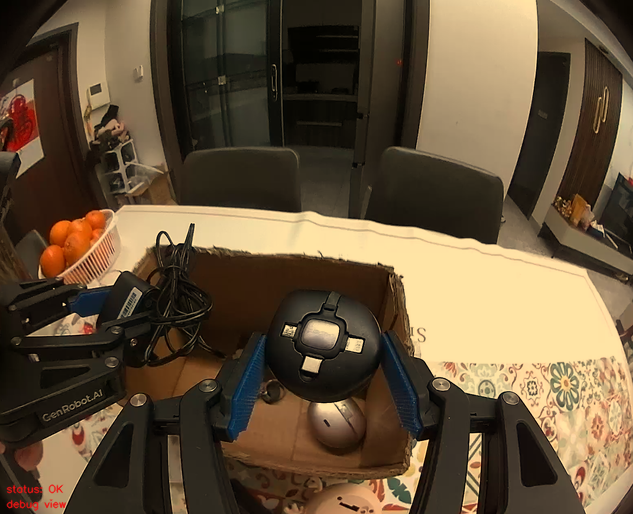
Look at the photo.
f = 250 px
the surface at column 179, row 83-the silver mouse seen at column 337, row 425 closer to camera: the silver mouse seen at column 337, row 425
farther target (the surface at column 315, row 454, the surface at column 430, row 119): the surface at column 430, row 119
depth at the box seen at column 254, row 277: 21.2 cm
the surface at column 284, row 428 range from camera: 21.2 cm
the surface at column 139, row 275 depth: 19.0 cm
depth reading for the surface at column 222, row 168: 59.0 cm
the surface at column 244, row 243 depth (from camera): 45.4 cm
